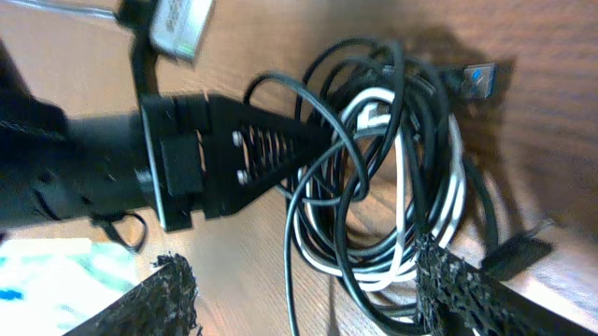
closest to cam between the spot at (346, 106) and the spot at (263, 45)?
[1] the spot at (346, 106) [2] the spot at (263, 45)
1
How far does the camera sit from the spot at (313, 248)?
[1] 0.100 metres [2] 0.190 metres
2
Give me the range from the camera to the spot at (403, 152).
[1] 0.248 metres [2] 0.137 metres
2
Does the spot at (334, 21) lie farther from the camera than the spot at (590, 232)?
[1] Yes [2] No
1
need distance the spot at (403, 152) to the spot at (263, 45)
[1] 0.047 metres [2] 0.503 metres [3] 0.104 metres [4] 0.229 metres
4
